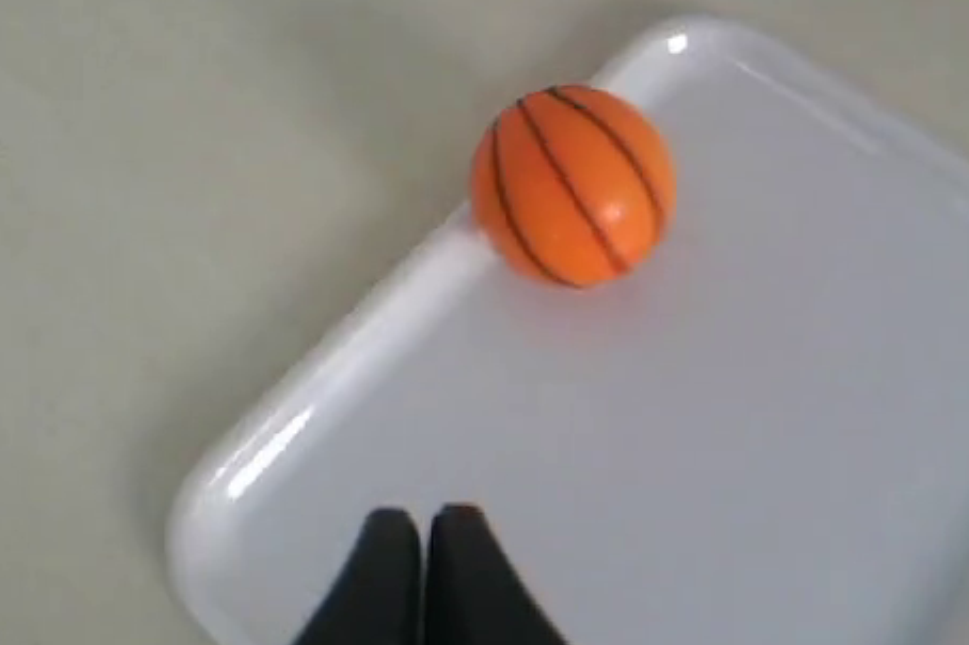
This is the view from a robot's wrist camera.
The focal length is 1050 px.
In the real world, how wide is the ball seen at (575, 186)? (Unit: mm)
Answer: 58 millimetres
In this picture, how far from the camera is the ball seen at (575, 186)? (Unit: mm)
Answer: 281 millimetres
